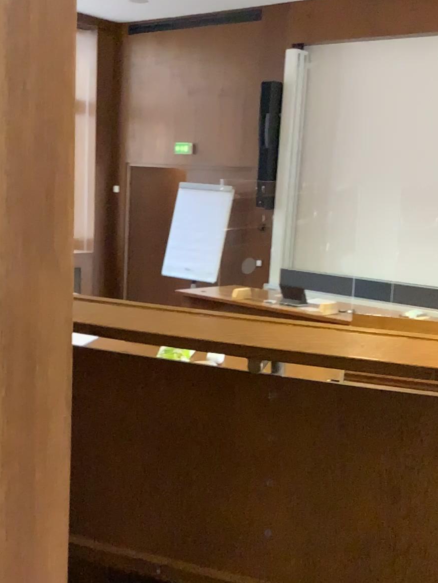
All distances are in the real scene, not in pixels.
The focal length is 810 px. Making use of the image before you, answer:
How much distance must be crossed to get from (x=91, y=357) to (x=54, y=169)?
962mm

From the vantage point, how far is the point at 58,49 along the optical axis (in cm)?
53

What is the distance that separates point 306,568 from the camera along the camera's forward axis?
143 cm

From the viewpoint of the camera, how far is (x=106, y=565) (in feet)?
5.19

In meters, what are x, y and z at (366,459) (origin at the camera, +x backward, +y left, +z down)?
(-1.35, -0.25, 0.29)

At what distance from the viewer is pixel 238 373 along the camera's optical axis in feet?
4.50

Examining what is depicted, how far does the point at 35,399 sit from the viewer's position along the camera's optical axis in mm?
569

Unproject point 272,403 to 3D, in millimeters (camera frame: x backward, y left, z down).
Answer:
(-1388, -93, 194)

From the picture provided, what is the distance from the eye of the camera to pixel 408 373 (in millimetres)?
1178

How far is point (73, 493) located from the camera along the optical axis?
160 centimetres

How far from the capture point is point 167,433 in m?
1.48

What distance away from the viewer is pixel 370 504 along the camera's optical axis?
137 centimetres

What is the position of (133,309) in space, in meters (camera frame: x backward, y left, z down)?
(-1.37, 0.15, 0.03)
